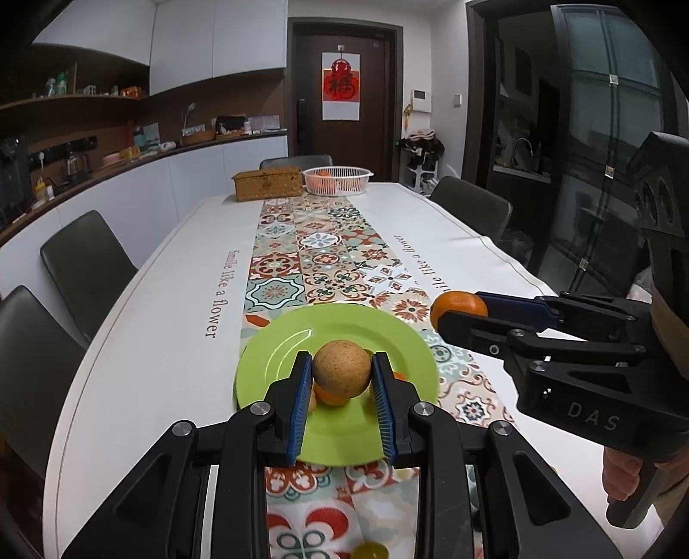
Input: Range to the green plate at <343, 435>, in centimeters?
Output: About 21.8 centimeters.
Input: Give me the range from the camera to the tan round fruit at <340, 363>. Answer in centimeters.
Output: About 10.8 centimeters.
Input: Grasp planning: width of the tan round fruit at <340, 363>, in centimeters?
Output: About 2.5 centimeters.
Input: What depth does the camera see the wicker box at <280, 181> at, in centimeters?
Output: About 87.7 centimeters.
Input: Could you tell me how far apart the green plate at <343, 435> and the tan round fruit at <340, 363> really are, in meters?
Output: About 0.150 meters.
